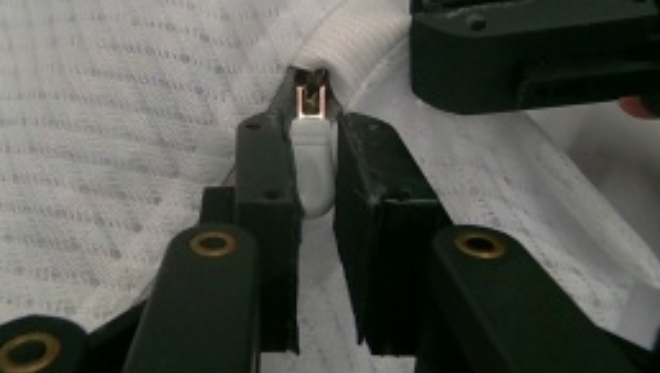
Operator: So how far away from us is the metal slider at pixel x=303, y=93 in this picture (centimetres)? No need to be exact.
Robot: It's roughly 10 cm from the lens.
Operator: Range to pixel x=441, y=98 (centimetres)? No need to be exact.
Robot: It's 11 cm away.
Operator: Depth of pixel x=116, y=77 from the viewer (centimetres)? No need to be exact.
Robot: Around 12 cm.
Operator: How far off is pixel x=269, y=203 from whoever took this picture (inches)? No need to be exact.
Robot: 3 in or so.
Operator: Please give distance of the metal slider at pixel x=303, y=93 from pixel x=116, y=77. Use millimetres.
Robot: Estimated: 49 mm.
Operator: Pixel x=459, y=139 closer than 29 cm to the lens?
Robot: yes
